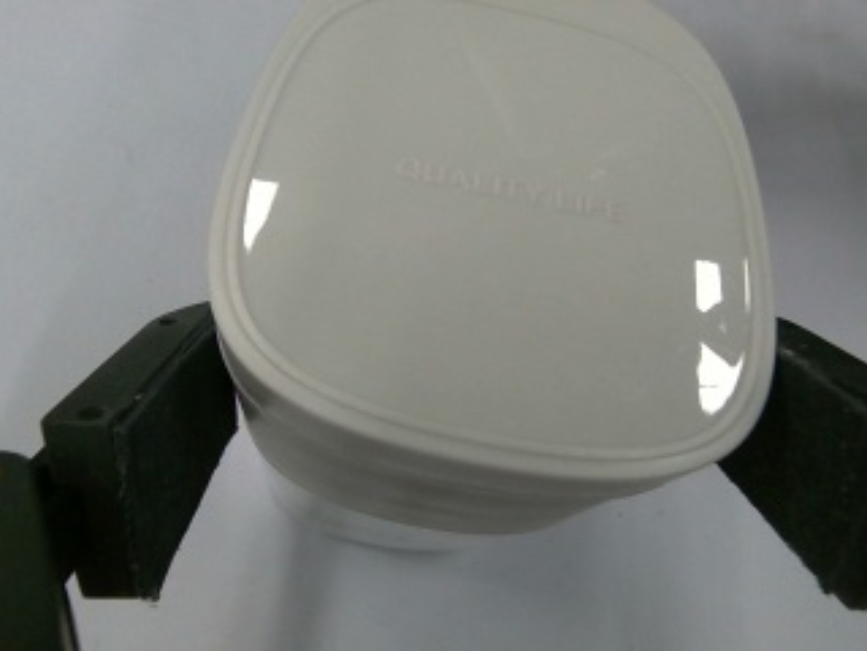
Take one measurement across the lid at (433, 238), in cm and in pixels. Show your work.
Real size ≈ 6.5 cm
Edges: (215, 238), (762, 238)
Size in pixels = 762 - 215 = 547 px
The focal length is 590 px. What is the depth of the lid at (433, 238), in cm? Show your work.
Depth = focal length × real size / size in pixels = 590 × 6.5 / 547 = 7.0 cm
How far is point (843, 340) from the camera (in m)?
0.215
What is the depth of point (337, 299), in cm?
6.2
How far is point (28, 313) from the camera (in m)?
0.181
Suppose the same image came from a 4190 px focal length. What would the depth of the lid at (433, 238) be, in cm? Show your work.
Depth = focal length × real size / size in pixels = 4190 × 6.5 / 547 = 49.8 cm
